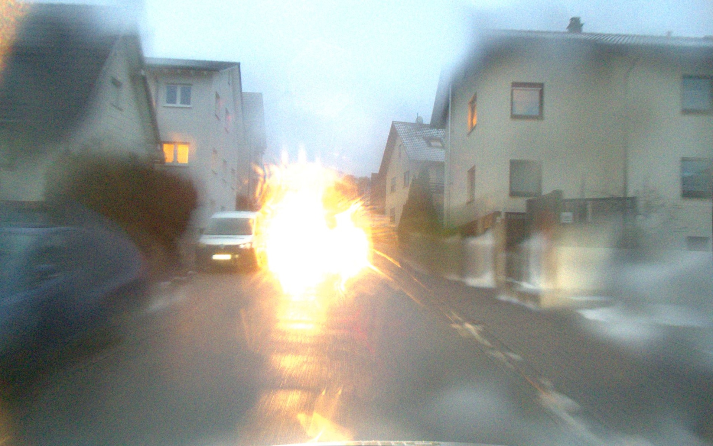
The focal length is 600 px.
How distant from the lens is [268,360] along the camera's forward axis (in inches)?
277

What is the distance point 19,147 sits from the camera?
58.6 ft

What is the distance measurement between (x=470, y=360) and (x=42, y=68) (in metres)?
17.3

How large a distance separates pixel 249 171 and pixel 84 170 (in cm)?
4284

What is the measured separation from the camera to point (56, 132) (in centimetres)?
1729

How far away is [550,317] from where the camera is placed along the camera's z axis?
9.33m

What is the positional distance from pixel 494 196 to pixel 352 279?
838cm

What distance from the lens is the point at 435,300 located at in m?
11.8

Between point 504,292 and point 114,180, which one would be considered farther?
point 114,180

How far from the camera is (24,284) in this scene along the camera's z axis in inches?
211

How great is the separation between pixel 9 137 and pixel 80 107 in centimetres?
228

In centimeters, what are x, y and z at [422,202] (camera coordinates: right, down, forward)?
(449, -118, 4474)

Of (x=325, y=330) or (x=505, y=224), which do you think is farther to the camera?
(x=505, y=224)

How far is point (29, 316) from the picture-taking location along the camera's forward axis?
5386 millimetres

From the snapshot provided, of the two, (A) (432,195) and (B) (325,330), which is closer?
(B) (325,330)

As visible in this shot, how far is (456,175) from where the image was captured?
28.3m

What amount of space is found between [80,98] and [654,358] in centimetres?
1734

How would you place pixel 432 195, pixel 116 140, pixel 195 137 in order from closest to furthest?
pixel 116 140, pixel 195 137, pixel 432 195

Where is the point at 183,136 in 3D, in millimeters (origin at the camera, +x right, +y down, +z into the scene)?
(-9170, -4023, 30739)

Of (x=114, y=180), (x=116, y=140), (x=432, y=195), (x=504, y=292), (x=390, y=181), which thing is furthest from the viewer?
(x=390, y=181)

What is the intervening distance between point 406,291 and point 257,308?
3.55 metres

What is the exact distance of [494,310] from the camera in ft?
33.9

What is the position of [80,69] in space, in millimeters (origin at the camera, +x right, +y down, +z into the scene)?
(-9050, -4570, 19237)
